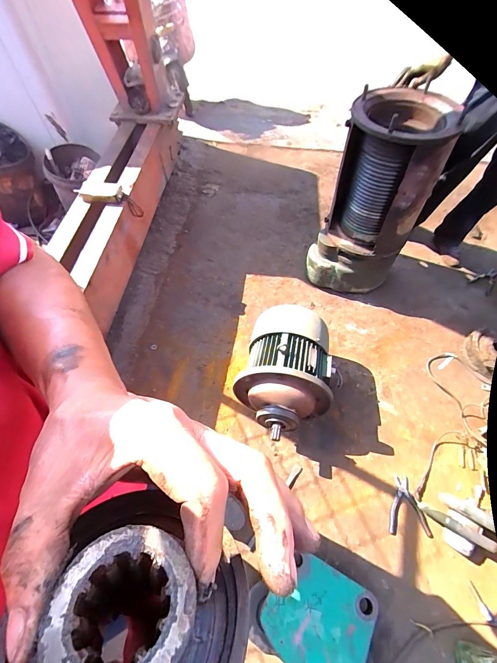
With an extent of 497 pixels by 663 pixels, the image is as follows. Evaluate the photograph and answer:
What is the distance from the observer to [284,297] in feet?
5.437

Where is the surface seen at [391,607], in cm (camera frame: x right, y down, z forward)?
(46.0, 88.8, 100.6)

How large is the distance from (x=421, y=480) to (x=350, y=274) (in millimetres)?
933

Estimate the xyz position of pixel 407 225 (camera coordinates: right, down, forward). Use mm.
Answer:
(668, -442, 1310)

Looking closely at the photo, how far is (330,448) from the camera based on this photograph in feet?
4.119

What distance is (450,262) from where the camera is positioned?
1.793 meters

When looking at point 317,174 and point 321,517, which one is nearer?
point 321,517

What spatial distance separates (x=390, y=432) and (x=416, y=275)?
0.861 metres

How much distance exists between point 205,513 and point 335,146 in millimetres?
2756

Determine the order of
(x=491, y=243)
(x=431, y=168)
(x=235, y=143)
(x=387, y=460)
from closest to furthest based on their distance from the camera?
(x=431, y=168) → (x=387, y=460) → (x=491, y=243) → (x=235, y=143)

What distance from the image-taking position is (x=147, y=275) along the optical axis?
167.3 centimetres

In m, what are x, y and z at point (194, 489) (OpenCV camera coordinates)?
(-0.023, 0.068, 0.135)

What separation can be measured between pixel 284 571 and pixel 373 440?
129.8cm

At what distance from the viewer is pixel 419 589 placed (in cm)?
103.4

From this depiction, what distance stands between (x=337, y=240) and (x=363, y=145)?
0.425 meters

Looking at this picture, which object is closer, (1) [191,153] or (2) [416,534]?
(2) [416,534]

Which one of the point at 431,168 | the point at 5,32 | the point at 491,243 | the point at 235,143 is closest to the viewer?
the point at 431,168

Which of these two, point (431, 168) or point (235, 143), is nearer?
point (431, 168)

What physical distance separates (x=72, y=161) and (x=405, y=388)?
2.119m

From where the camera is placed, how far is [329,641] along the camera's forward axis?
2.903 feet

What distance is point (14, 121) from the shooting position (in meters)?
1.678

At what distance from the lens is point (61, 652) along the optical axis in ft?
0.352

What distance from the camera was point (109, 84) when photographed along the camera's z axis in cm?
162.0
